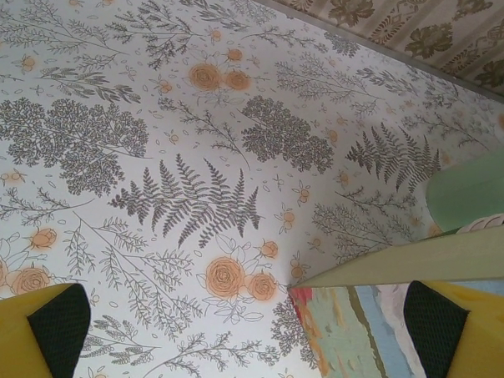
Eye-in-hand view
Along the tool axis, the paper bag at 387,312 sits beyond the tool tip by 7.7 cm.
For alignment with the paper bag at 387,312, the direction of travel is right.
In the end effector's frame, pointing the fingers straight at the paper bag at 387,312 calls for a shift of 9.1 cm right and 9.4 cm down.
